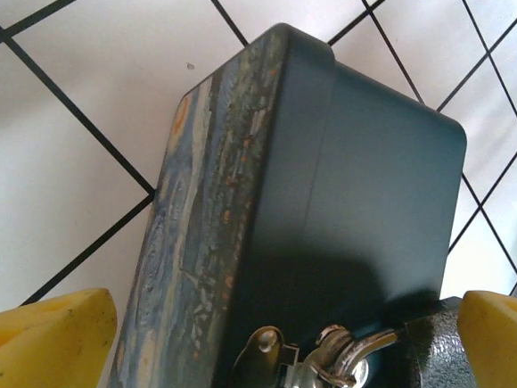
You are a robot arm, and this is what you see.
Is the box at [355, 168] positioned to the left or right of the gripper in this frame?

right

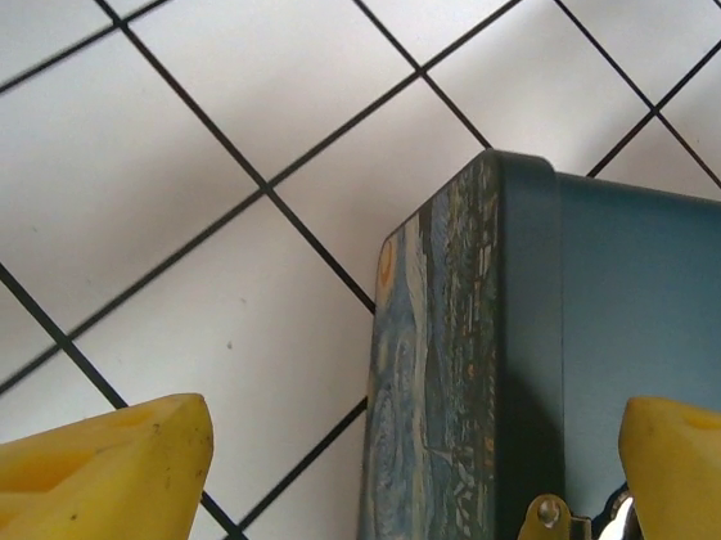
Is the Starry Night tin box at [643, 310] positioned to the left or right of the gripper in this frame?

right

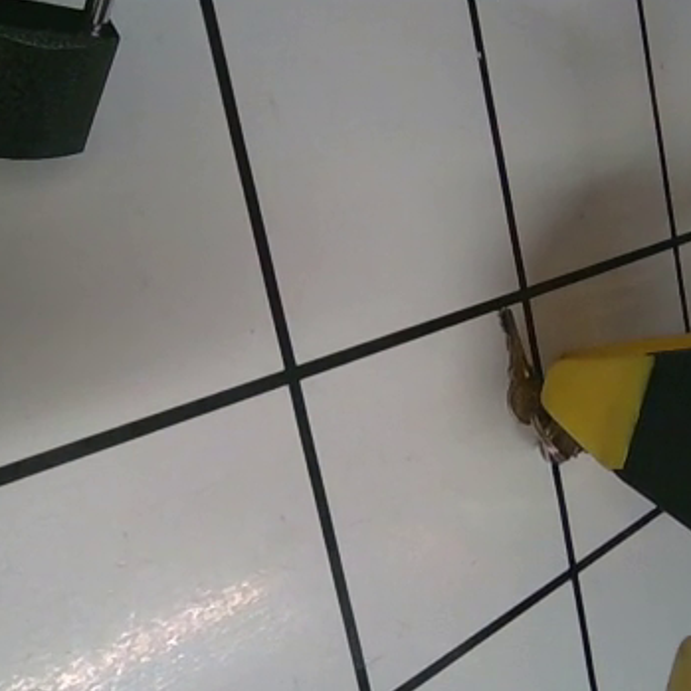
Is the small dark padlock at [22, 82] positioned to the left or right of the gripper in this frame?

left

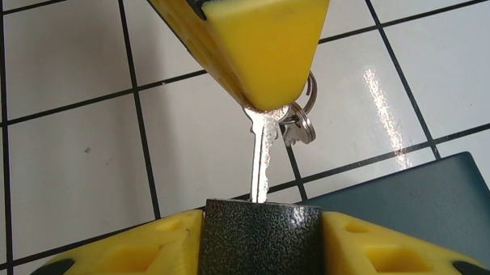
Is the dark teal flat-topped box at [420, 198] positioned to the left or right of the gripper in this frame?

right

